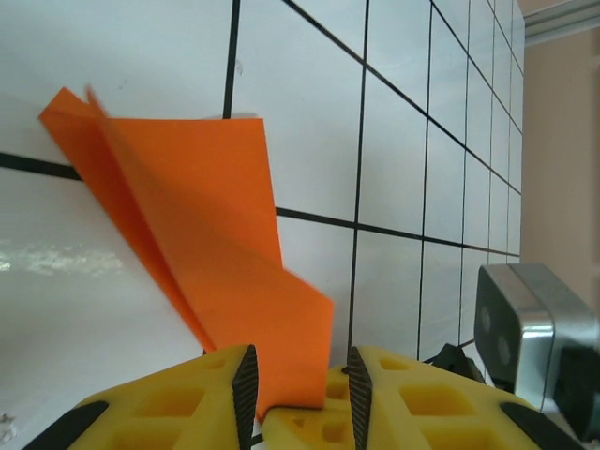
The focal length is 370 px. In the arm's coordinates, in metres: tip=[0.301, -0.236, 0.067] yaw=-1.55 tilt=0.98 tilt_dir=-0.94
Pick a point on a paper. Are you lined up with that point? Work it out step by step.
Paper: pixel (206, 216)
Going straight down, the gripper lands at: (175, 328)
Offset right in the image ≈ 0.012 m
Offset up in the image ≈ 0.041 m
Image right, in the arm's axes = (cos(yaw), sin(yaw)) = (cos(-1.55), sin(-1.55)) = (0.021, -1.000)
Image up, in the arm's axes = (-sin(yaw), cos(yaw)) = (1.000, 0.021)
Move = offset right × image right + offset up × image up = 0.012 × (0.021, -1.000) + 0.041 × (1.000, 0.021) = (0.041, -0.011) m
New position = tip + move = (0.301, -0.236) + (0.041, -0.011) = (0.342, -0.247) m
Length of the move = √(0.041² + (-0.011)²) = 0.042 m
Lined up (within 0.02 m)? 0.042 ≥ 0.02, so no
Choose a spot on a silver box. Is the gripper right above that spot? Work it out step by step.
Silver box: pixel (524, 328)
Going straight down, the gripper lands at: (175, 328)
Offset right in the image ≈ 0.061 m
Offset up in the image ≈ 0.004 m
Image right, in the arm's axes = (cos(yaw), sin(yaw)) = (cos(-1.55), sin(-1.55)) = (0.021, -1.000)
Image up, in the arm's axes = (-sin(yaw), cos(yaw)) = (1.000, 0.021)
Move = offset right × image right + offset up × image up = 0.061 × (0.021, -1.000) + 0.004 × (1.000, 0.021) = (0.005, -0.061) m
New position = tip + move = (0.301, -0.236) + (0.005, -0.061) = (0.306, -0.297) m
Length of the move = √(0.005² + (-0.061)²) = 0.061 m
Lined up (within 0.02 m)? 0.061 ≥ 0.02, so no
